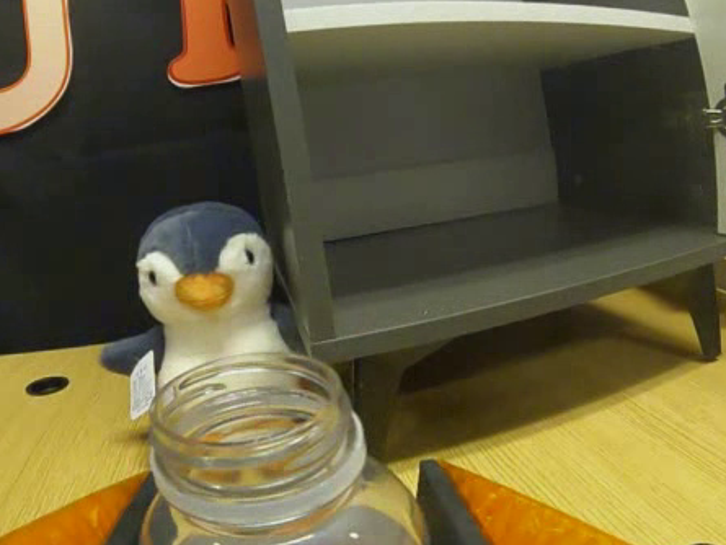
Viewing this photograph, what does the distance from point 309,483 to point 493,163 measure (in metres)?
0.536

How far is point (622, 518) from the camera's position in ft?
0.864

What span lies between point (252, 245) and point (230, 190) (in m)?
0.369

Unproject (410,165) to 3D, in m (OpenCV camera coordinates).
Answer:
(0.053, -0.129, 0.550)

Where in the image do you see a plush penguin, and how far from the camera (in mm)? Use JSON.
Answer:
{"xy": [208, 292], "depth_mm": 337}

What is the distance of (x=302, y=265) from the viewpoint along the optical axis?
293 millimetres

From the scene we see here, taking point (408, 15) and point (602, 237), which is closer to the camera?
point (408, 15)

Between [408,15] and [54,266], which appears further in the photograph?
[54,266]

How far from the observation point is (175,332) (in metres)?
0.365

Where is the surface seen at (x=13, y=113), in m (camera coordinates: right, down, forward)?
(-0.496, -0.258, 0.594)

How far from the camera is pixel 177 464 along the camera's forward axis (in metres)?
0.095

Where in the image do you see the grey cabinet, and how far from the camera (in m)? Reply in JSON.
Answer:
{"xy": [447, 270], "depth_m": 0.405}

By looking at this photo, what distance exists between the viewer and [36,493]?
333mm

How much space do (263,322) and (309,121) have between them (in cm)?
25.2

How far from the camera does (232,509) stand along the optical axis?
93 mm

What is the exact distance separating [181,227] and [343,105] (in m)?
0.264

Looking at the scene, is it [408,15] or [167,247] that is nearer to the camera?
[408,15]

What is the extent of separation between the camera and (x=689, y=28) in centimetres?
31.5

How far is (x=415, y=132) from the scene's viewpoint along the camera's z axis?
0.542m
